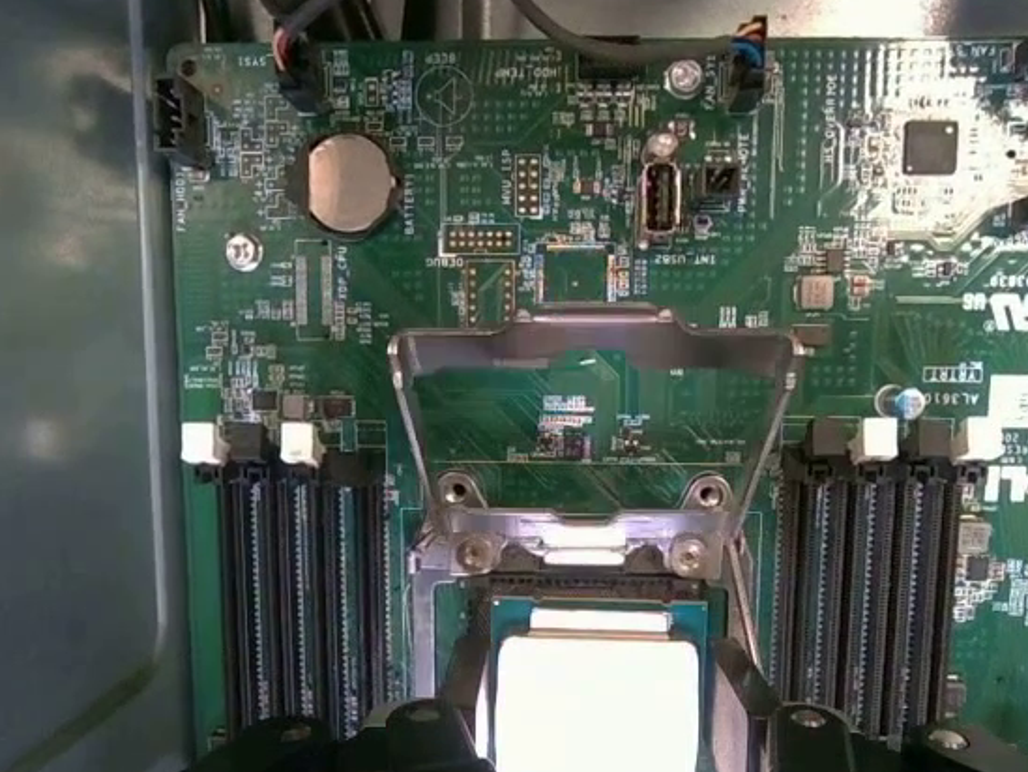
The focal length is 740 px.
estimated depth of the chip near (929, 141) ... 15.1 cm
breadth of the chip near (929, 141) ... 1.1 cm
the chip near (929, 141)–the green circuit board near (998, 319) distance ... 4.0 cm
